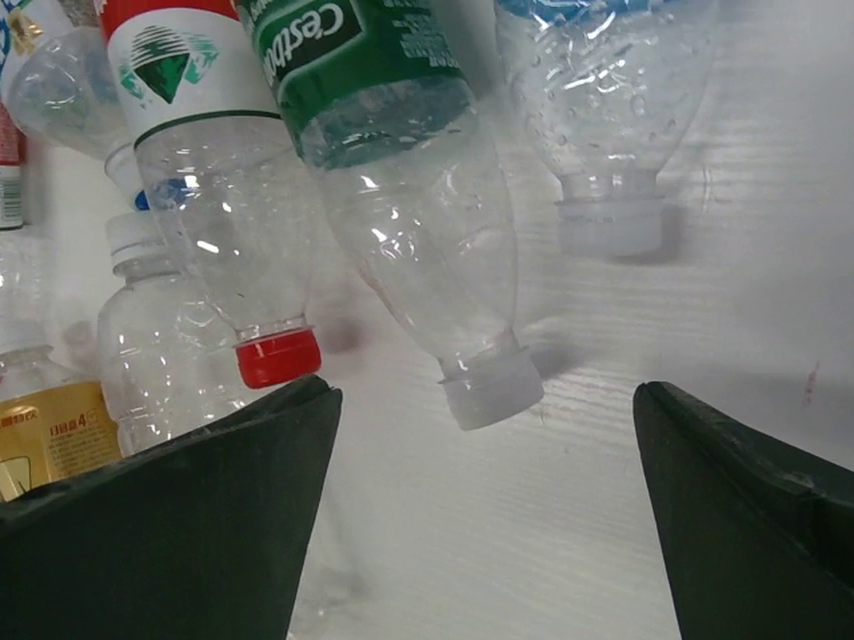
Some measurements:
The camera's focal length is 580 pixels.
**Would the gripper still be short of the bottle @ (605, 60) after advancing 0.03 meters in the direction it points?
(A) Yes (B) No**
A

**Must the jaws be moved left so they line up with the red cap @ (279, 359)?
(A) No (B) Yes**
B

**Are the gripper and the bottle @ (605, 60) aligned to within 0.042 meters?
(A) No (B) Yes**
A

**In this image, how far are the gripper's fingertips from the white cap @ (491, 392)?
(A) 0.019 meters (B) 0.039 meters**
B

